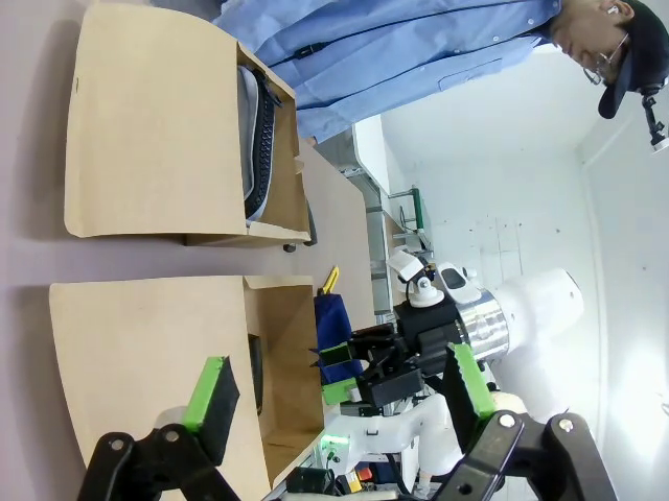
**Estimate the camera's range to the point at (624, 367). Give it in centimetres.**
243.1 centimetres

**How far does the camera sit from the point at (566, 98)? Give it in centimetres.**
232.4 centimetres

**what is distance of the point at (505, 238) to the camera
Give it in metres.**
3.174 metres

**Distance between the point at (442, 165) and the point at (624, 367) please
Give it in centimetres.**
247.4 centimetres

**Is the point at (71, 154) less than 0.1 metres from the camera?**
No

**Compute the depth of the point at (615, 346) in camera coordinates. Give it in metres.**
2.590 metres

